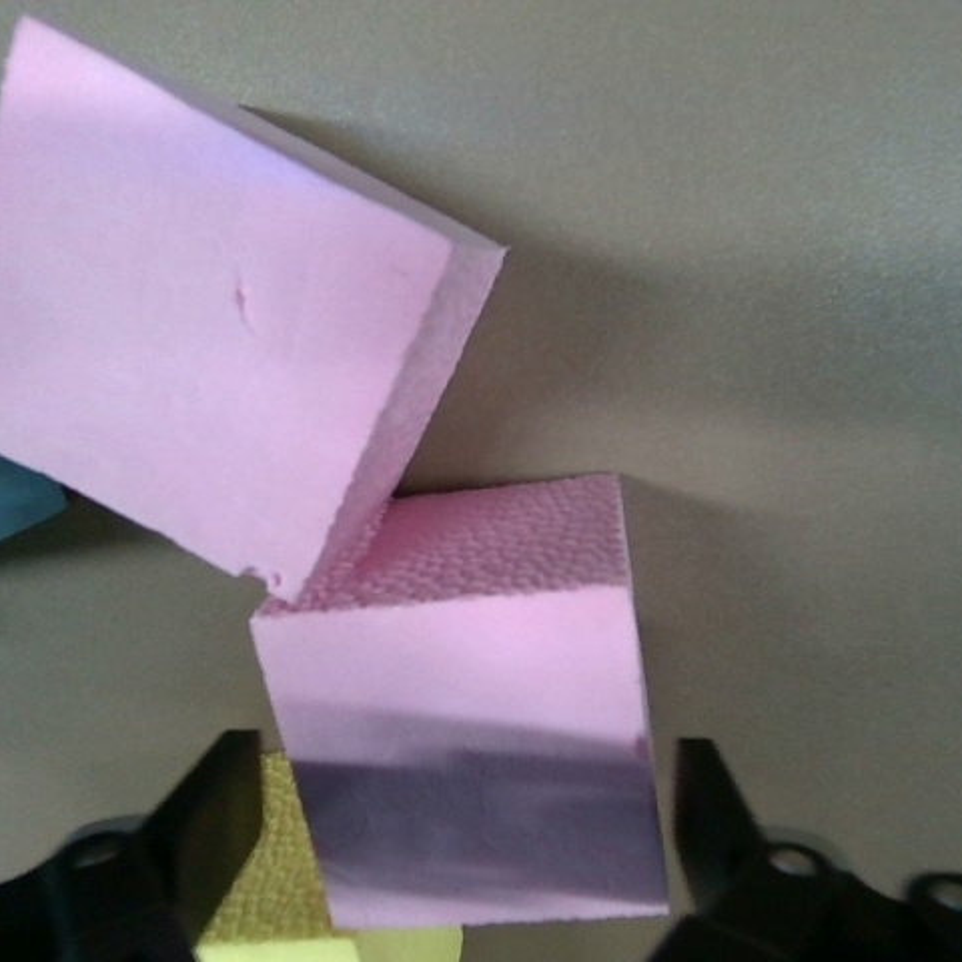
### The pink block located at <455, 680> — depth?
Roughly 12.1 cm.

